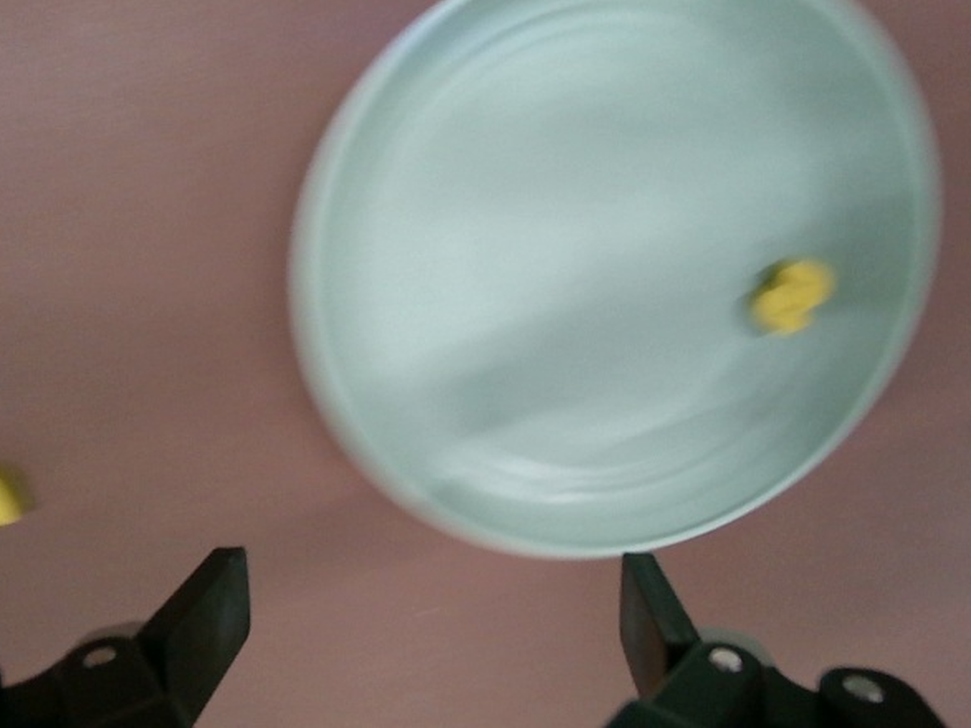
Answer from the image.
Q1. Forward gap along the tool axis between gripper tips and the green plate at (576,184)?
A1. ~5.5cm

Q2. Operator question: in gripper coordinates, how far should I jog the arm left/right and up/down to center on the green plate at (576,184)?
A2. right by 4.2cm, up by 10.2cm

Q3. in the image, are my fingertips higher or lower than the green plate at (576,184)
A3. lower

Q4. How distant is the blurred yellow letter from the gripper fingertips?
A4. ~15.1cm

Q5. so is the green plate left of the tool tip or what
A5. no

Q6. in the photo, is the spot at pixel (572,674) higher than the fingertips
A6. no

